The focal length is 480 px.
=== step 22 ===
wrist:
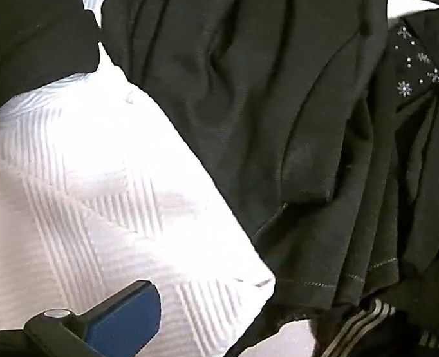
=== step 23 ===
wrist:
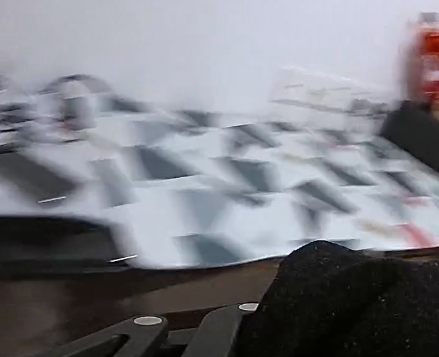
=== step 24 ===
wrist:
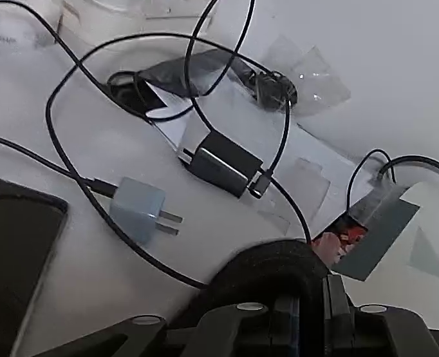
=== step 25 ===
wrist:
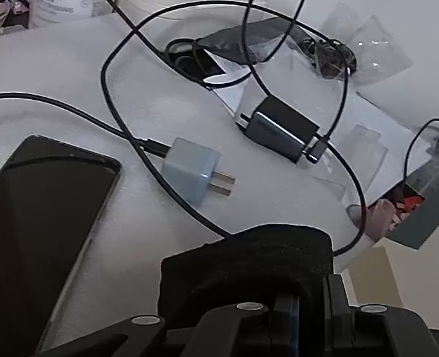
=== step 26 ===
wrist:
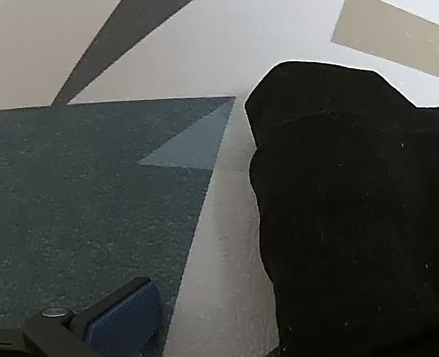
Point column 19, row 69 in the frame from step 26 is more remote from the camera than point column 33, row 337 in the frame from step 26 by 5.3 in.
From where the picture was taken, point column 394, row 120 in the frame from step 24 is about 20.5 in away.
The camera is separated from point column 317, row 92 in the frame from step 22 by 13.1 in.
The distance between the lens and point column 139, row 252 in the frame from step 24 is 12.0 in.
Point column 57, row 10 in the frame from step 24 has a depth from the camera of 20.1 in.
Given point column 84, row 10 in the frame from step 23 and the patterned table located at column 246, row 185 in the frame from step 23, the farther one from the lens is point column 84, row 10 in the frame from step 23.
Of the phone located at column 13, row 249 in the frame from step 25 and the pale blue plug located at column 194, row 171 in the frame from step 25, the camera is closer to the phone.
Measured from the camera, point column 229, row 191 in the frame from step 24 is 16.4 in away.
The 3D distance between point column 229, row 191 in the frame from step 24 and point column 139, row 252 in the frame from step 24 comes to 5.2 in.
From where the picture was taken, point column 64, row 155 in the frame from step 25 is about 12.7 in away.
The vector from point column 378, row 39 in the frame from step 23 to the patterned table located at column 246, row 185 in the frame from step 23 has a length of 32.1 in.
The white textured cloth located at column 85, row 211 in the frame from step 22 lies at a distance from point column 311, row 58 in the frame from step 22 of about 7.6 in.
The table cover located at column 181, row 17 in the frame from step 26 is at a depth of 9.4 in.
